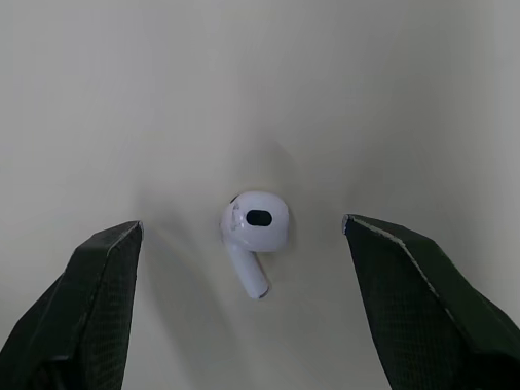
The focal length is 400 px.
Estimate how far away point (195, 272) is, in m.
0.11
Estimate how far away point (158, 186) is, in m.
0.10
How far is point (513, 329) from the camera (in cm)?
6.0
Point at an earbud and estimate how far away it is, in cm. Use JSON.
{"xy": [255, 218], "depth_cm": 10.0}
